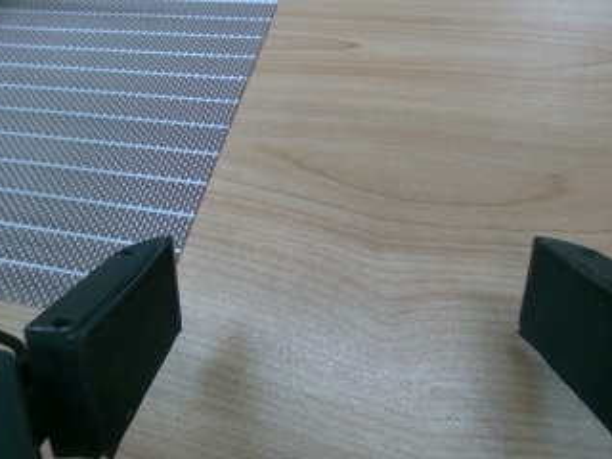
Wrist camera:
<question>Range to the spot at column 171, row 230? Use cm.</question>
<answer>13.4</answer>
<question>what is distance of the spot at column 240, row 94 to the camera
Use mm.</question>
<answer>161</answer>
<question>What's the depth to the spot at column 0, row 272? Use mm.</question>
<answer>133</answer>
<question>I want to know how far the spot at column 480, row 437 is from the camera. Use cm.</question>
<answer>9.6</answer>
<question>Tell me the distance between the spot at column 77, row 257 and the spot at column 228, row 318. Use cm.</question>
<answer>5.5</answer>
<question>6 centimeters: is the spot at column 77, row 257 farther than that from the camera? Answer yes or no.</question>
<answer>yes</answer>
